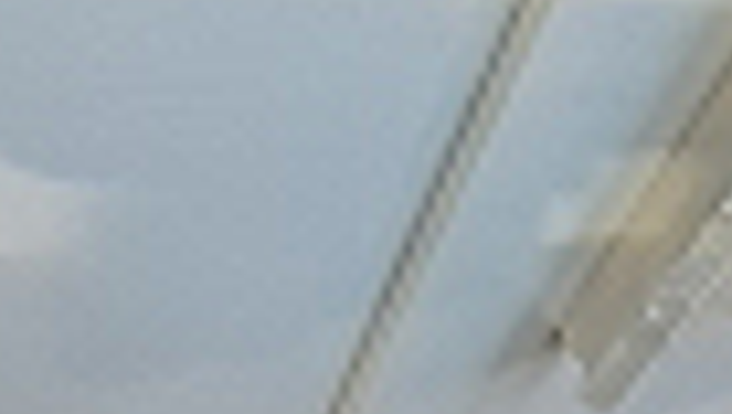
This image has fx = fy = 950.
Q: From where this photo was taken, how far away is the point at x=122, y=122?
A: In camera coordinates, the point at x=122, y=122 has a depth of 14.9 cm.
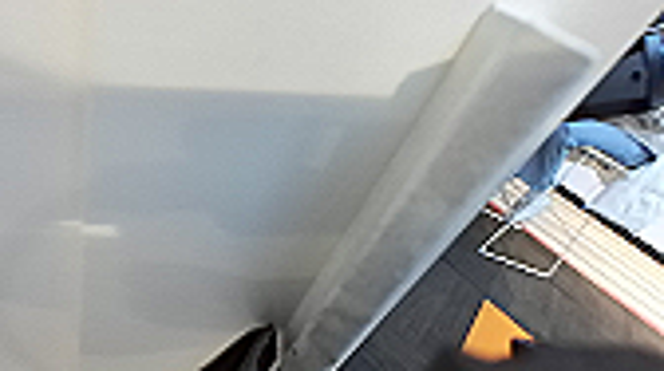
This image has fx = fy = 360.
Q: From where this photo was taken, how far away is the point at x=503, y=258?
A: In camera coordinates, the point at x=503, y=258 has a depth of 216.8 cm.
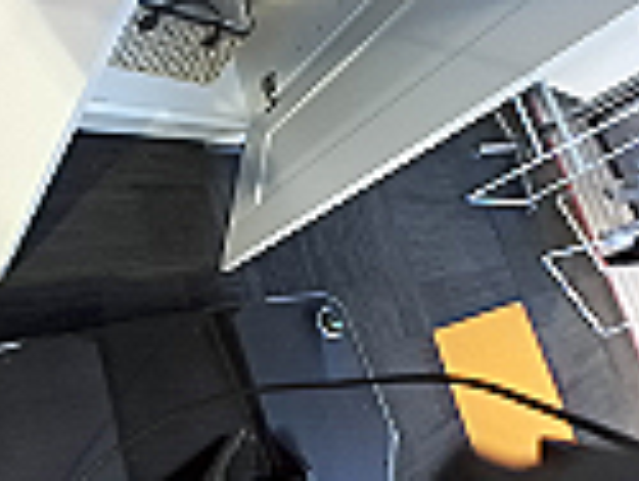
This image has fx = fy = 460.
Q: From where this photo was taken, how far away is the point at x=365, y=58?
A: In camera coordinates, the point at x=365, y=58 has a depth of 80.7 cm.
